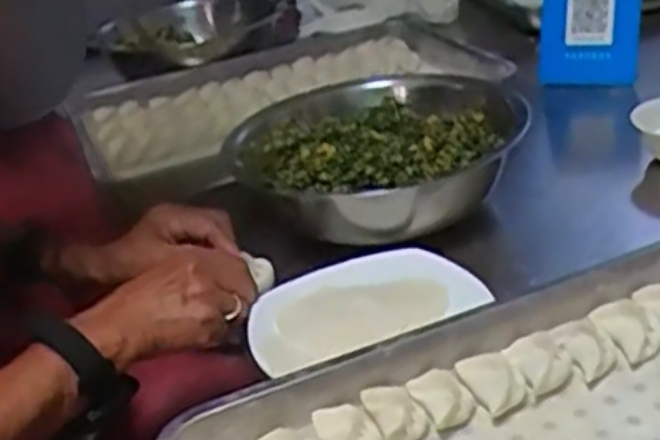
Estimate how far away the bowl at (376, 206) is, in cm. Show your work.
Edges: (221, 155), (530, 121)
Real size ≈ 30.4 cm
Size in the image = √((530 - 221)² + (155 - 121)²) = 311 px
Focal length ≈ 890 px
Depth = focal length × real size / size in the image = 890 × 30.4 / 311 = 87.0 cm
